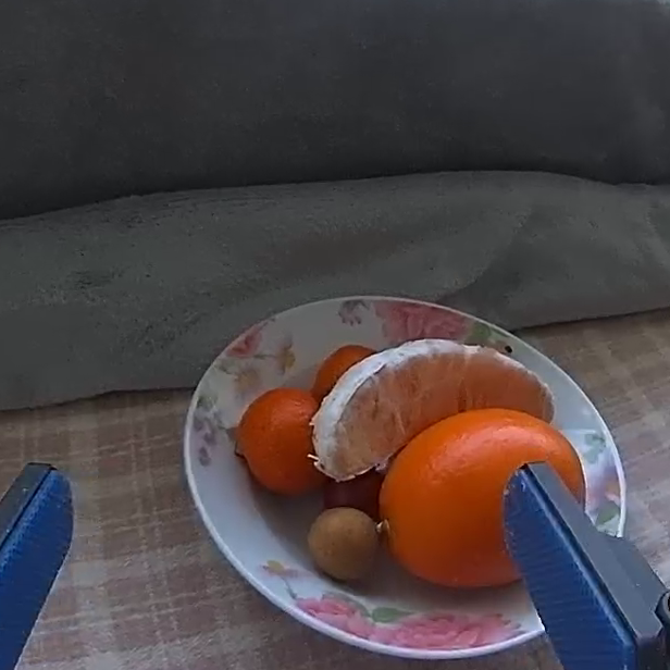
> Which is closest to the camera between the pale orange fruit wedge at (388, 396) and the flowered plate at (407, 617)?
the flowered plate
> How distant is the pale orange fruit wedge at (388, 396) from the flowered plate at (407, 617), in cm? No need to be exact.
8 centimetres
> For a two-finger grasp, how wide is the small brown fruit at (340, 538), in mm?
25 millimetres
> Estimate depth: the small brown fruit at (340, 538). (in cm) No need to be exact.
22 centimetres
